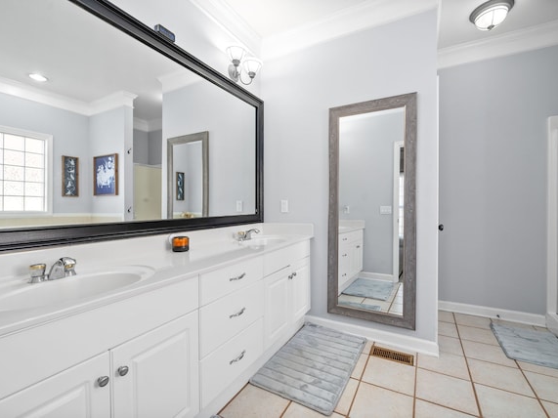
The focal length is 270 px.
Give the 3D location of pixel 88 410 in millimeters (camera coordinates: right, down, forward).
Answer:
(-588, 625, 849)

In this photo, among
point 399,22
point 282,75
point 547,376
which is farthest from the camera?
point 282,75

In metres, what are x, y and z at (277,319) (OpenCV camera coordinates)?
(-0.01, 0.78, 1.88)

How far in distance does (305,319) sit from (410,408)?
44.4 inches

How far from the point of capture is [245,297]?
5.07ft

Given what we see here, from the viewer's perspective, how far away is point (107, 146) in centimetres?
142

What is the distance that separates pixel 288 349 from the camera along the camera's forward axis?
79.5 inches

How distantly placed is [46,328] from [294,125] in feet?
7.18

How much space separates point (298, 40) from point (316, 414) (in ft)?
9.21

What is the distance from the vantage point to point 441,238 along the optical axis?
109 inches

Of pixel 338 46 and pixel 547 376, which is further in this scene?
pixel 338 46

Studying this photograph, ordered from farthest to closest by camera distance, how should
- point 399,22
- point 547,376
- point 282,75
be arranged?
point 282,75 → point 399,22 → point 547,376

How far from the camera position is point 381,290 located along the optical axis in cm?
221

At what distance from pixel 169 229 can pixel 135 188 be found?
326 millimetres

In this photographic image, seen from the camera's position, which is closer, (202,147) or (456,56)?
(202,147)

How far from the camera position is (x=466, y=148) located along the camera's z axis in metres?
2.64

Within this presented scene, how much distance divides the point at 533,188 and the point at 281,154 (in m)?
2.34

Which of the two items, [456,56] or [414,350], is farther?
[456,56]

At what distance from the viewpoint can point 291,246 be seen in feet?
6.82

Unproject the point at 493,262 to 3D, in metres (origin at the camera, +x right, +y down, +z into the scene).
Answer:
(2.10, 0.52, 2.55)

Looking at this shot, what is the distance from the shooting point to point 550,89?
233 centimetres

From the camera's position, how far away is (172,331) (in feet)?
3.63

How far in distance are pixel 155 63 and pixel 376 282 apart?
7.41 ft
